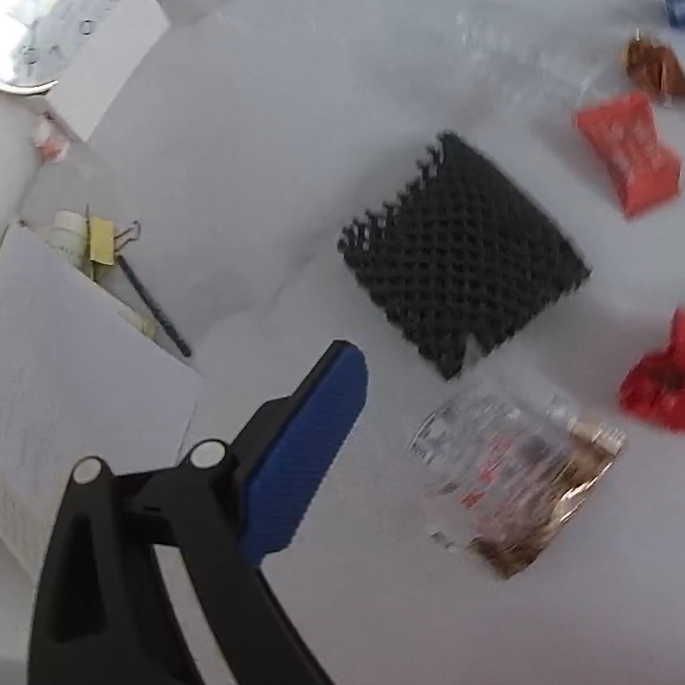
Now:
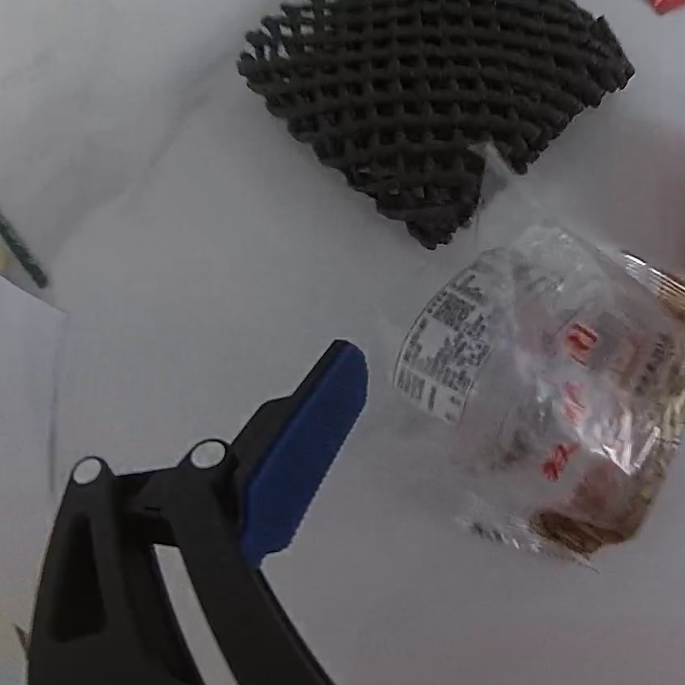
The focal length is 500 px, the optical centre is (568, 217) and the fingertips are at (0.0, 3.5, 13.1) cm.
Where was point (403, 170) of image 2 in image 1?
[431, 336]
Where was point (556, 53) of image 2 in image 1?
[532, 269]
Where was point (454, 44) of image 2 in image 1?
[470, 257]
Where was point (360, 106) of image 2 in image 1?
[410, 292]
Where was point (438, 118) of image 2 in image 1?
[455, 305]
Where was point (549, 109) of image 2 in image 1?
[521, 308]
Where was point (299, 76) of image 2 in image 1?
[375, 266]
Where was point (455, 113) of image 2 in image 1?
[465, 303]
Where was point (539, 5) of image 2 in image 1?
[526, 232]
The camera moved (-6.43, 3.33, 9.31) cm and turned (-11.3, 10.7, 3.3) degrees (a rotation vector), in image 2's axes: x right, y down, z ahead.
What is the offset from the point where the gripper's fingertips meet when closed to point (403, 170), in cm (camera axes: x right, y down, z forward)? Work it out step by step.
In image 1: (431, 336)
Lens distortion: too large to triangulate
Depth ≈ 14.6 cm
Right of the camera ≈ -5.0 cm
Down from the camera ≈ -1.4 cm
Offset = (right, down, depth) - fingertips = (-5.0, -1.4, 14.6) - (0.0, 3.5, 13.1) = (-5.0, -4.9, 1.5) cm
Would closing now pinch that exact spot? no
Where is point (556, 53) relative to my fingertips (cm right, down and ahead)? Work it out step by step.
In image 1: (532, 269)
Lens distortion: small
Corrected for the turn = (532, 269) rotated by (11.3, -10.7, -3.3) degrees = (436, 175)
Parallax in y = 175 - 53 = 122 px
Pixels from centre = 175 - 217 = -42 px
Depth = (focal length × move down - pixels from centre × move ahead) / parallax = (500 × 3.33 - (-42) × 9.31) / 122 = (1665 - (-391.02)) / 122 = 2056.02 / 122 = 16.9 cm
Right of the camera ≈ -0.4 cm
Down from the camera ≈ -5.7 cm
Offset = (right, down, depth) - fingertips = (-0.4, -5.7, 16.9) - (0.0, 3.5, 13.1) = (-0.4, -9.2, 3.8) cm
Would closing now pinch that exact spot? no
